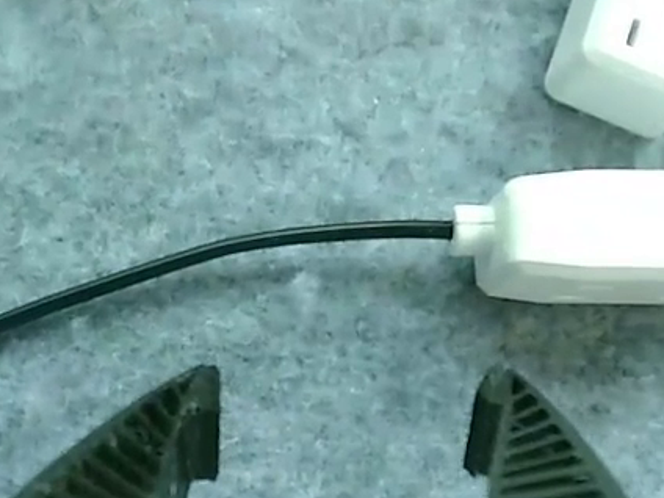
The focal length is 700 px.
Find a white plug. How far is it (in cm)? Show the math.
Location: (616, 237)
Edge pixels: (604, 302), (606, 169)
Size in pixels = √((606 − 604)² + (302 − 169)²) = 133 px
Actual size ≈ 2.6 cm
Depth = focal length × actual size ÷ size in pixels = 700 × 2.6 ÷ 133 = 13.7 cm
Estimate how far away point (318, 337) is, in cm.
14.8
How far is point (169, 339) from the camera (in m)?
0.146
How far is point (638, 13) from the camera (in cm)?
14.7
